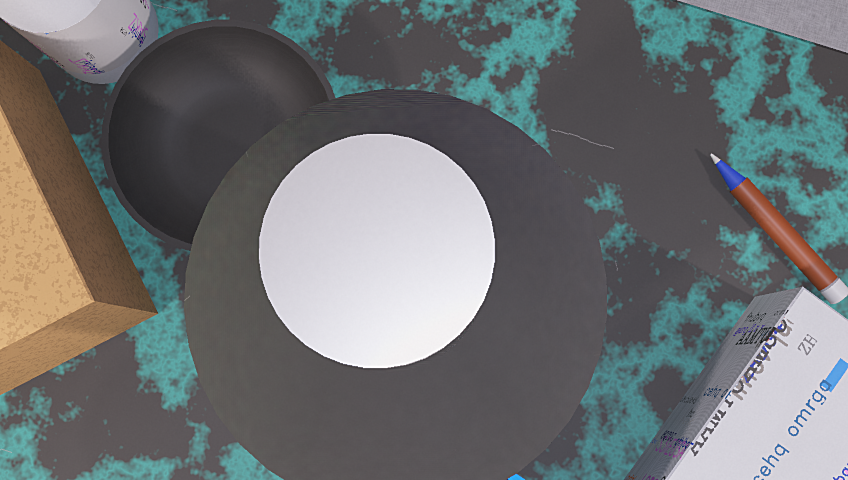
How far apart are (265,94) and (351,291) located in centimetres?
33.3

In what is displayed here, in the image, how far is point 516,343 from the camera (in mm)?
162

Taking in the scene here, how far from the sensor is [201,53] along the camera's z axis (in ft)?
1.418

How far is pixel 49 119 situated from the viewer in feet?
1.370

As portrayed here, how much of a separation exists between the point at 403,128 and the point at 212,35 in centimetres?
27.7

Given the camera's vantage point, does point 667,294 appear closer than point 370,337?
No

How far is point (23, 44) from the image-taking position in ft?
1.471

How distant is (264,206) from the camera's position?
0.167m

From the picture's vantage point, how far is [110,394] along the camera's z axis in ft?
1.403

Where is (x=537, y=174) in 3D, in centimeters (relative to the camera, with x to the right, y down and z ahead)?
(2.2, -1.3, 18.8)

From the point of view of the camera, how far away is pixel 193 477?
1.388 ft

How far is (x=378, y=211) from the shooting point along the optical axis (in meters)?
0.123

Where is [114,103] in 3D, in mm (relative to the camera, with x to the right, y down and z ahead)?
(-133, -59, 415)

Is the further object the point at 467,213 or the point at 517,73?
the point at 517,73

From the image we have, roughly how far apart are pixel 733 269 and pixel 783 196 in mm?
41

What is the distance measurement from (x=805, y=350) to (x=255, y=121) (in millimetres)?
253

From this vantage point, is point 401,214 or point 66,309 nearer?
point 401,214
